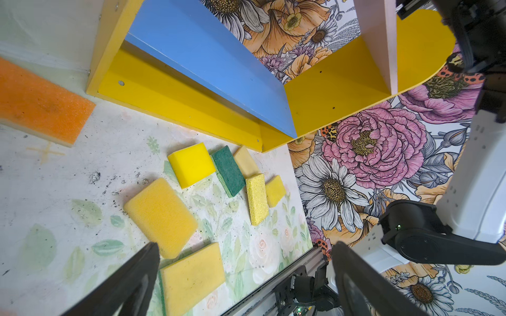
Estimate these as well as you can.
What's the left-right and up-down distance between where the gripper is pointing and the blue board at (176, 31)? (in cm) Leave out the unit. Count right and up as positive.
(-10.7, 12.2)
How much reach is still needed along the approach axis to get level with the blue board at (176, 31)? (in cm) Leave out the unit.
27.5
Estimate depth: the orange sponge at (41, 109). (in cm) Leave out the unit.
22.5
